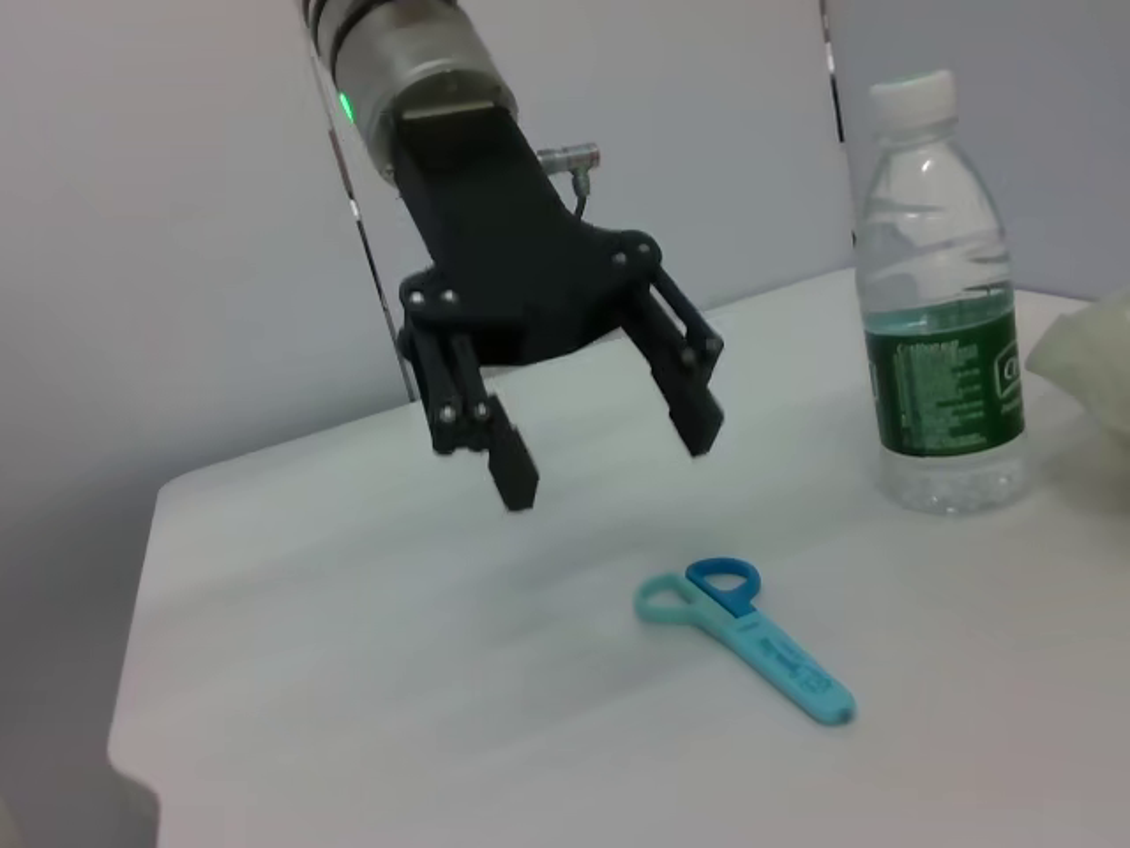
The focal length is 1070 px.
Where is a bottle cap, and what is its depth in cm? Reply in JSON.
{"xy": [920, 101], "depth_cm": 40.9}
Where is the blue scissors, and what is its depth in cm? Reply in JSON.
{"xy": [728, 613], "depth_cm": 41.0}
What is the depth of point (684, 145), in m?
0.861
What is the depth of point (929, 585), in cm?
40.7
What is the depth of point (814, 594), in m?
0.419
